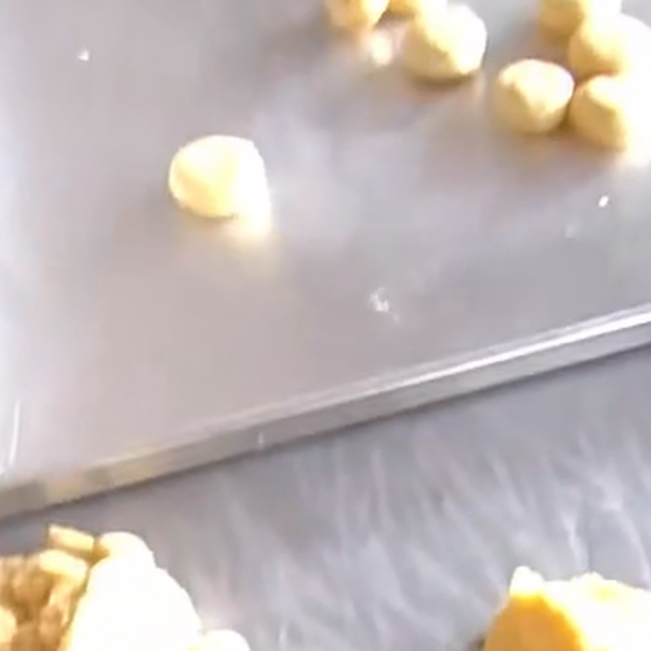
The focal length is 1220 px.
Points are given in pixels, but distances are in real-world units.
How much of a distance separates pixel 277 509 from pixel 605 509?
129mm

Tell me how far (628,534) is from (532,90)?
222mm

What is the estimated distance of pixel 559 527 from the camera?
46.2cm

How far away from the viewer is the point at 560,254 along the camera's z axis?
0.53 meters

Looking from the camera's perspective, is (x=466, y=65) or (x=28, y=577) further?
(x=466, y=65)

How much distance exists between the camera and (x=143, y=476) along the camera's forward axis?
49.2 cm

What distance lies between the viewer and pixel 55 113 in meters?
0.64

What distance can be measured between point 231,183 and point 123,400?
0.373ft

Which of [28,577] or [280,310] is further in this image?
[280,310]

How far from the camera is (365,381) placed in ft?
1.60

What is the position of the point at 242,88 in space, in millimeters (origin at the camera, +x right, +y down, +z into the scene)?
(-41, -122, 643)

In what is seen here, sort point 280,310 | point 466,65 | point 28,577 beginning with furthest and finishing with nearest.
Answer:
point 466,65, point 280,310, point 28,577

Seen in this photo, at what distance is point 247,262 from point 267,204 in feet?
0.10

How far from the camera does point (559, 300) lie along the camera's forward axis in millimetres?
513

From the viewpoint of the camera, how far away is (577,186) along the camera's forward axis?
561 millimetres

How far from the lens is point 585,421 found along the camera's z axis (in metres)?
0.49

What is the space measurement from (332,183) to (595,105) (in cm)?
13.0

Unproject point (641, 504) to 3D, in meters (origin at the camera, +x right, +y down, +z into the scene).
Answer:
(0.125, 0.071, 0.466)

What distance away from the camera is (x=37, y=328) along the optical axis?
54.3 centimetres

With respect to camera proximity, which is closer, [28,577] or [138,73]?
[28,577]

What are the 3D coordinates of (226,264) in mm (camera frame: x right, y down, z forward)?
(-44, -27, 559)

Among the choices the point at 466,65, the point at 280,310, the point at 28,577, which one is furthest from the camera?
the point at 466,65

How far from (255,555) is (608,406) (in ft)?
0.51
